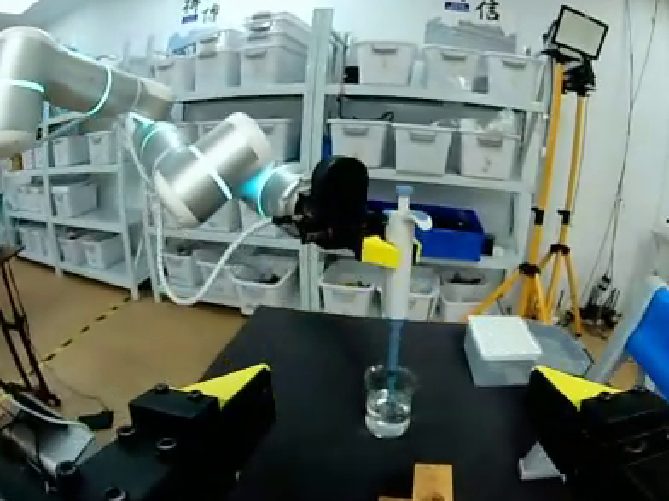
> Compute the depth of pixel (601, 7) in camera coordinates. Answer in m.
That's 1.539 m.
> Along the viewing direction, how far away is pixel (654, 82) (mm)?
1591 mm.
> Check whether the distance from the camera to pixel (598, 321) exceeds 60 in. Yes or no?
yes
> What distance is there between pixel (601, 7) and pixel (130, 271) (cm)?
It's about 383.8 cm.
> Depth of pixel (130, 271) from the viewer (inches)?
Roughly 92.1 in.
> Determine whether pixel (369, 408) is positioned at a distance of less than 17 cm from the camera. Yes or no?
no
